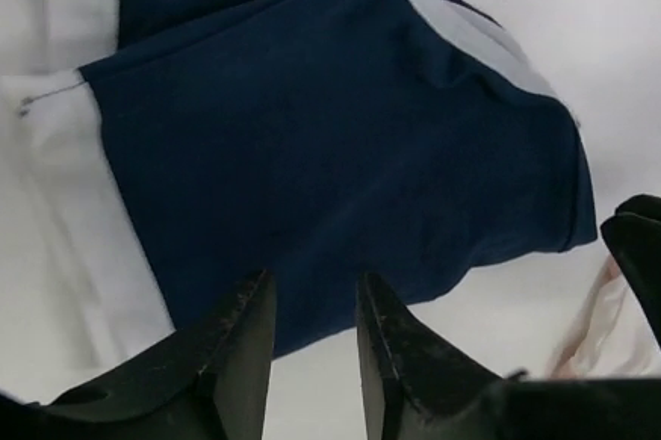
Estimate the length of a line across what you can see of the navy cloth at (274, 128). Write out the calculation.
Actual size ≈ 13.3 cm
Endpoints: (118, 186), (469, 56)
Apparent size = sqrt((469 - 118)^2 + (186 - 56)^2) = 374 px
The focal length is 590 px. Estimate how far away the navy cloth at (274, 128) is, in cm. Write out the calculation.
Distance = focal length * actual size / apparent size = 590 * 13.3 / 374 = 21.0 cm
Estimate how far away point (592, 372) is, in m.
0.35
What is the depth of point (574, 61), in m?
0.27
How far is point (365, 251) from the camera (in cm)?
22.4
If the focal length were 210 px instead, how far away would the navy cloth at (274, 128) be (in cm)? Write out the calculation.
Distance = focal length * actual size / apparent size = 210 * 13.3 / 374 = 7.5 cm
